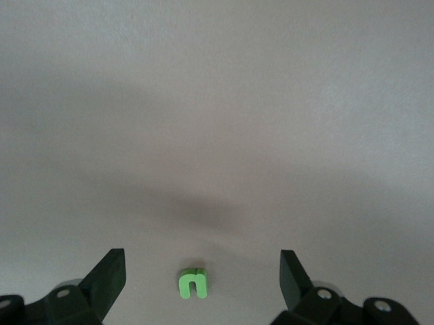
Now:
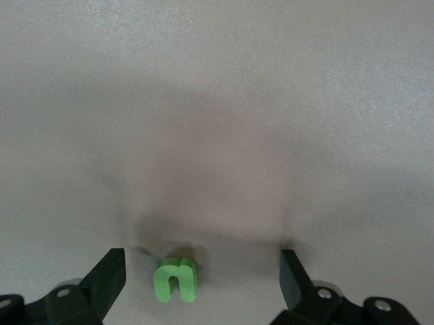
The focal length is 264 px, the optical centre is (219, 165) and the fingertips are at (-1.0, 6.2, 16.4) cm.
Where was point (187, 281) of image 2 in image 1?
[201, 284]
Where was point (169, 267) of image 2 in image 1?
[189, 275]
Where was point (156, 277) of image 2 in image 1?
[180, 282]
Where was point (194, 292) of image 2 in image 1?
[206, 291]
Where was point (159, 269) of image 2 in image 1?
[182, 277]
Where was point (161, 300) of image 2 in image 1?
[183, 298]
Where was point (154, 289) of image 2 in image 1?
[179, 290]
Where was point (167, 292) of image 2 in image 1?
[187, 292]
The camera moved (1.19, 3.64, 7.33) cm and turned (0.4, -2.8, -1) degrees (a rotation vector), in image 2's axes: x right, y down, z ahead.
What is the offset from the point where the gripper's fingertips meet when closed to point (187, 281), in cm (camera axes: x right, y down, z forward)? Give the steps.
Match in image 1: (201, 284)
Lens distortion: small
With the camera's turn undone = (201, 284) rotated by (-0.4, 2.8, 1) degrees = (212, 286)
Parallax in x = 212 - 187 = 25 px
Pixels from centre = 212 - 219 = -7 px
Depth = (focal length * move right - pixels from centre * move ahead) / parallax = (264 * 1.19 - (-7) * 7.33) / 25 = (314.16 - (-51.31)) / 25 = 365.47 / 25 = 14.6 cm
Right of the camera = (x - centre x) * depth / focal length = (187 - 219) * 14.6 / 264 = -1.8 cm
Down from the camera = (y - centre y) * depth / focal length = (281 - 165) * 14.6 / 264 = 6.4 cm
Offset = (right, down, depth) - fingertips = (-1.8, 6.4, 14.6) - (-1.0, 6.2, 16.4) = (-0.8, 0.2, -1.8) cm
Is that point where the fingertips would close? yes
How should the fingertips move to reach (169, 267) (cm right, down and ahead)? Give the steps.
Match in image 1: (189, 275)
Lens distortion: small
With the camera's turn undone = (189, 275) rotated by (-0.4, 2.8, 1) degrees = (200, 276)
Parallax in x = 200 - 169 = 31 px
Pixels from centre = 200 - 219 = -19 px
Depth = (focal length * move right - pixels from centre * move ahead) / parallax = (264 * 1.19 - (-19) * 7.33) / 31 = (314.16 - (-139.27)) / 31 = 453.43 / 31 = 14.6 cm
Right of the camera = (x - centre x) * depth / focal length = (169 - 219) * 14.6 / 264 = -2.8 cm
Down from the camera = (y - centre y) * depth / focal length = (267 - 165) * 14.6 / 264 = 5.6 cm
Offset = (right, down, depth) - fingertips = (-2.8, 5.6, 14.6) - (-1.0, 6.2, 16.4) = (-1.8, -0.6, -1.8) cm
Is that point where the fingertips would close? yes
